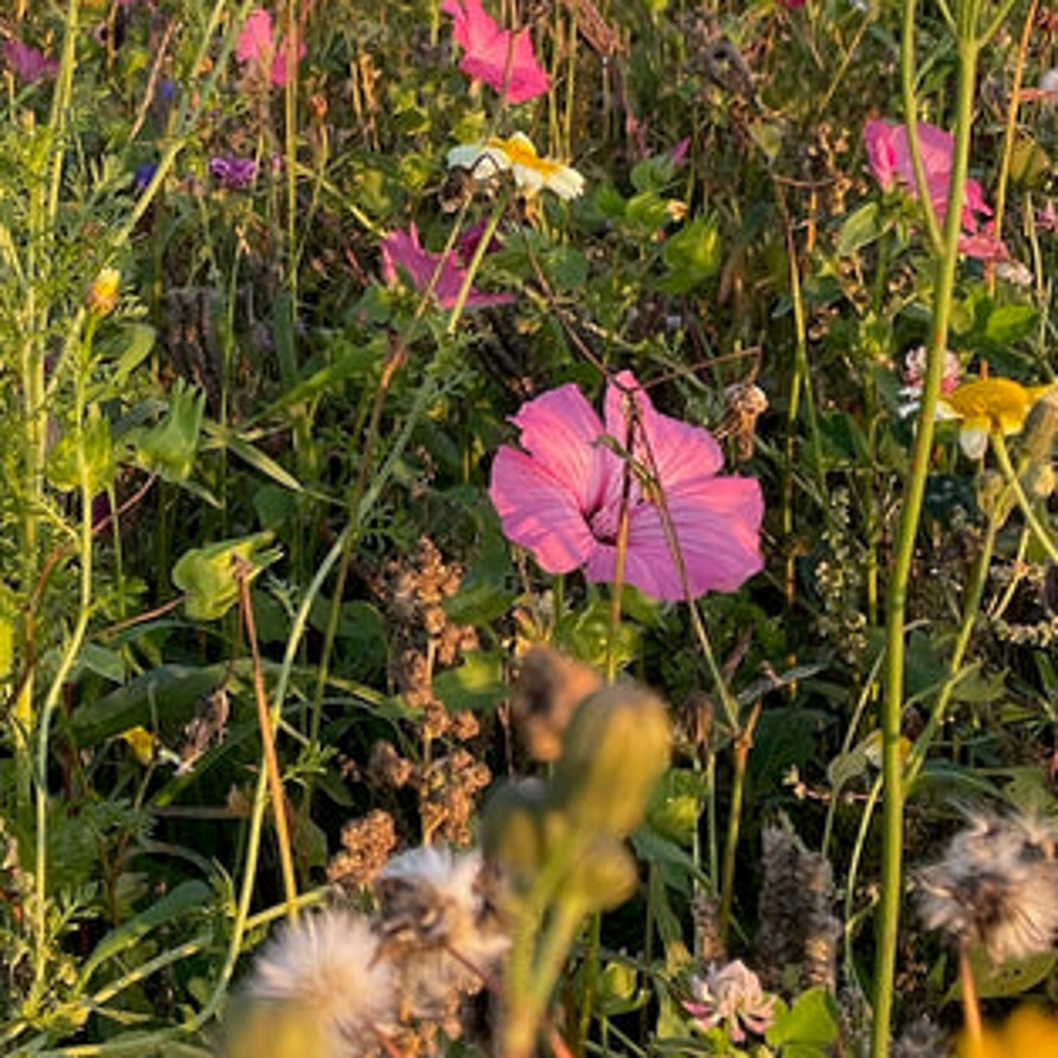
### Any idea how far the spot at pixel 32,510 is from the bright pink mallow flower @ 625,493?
~13.7 cm.

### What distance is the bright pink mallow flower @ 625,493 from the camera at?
~66.7 cm.

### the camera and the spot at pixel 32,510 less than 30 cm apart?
Nope.

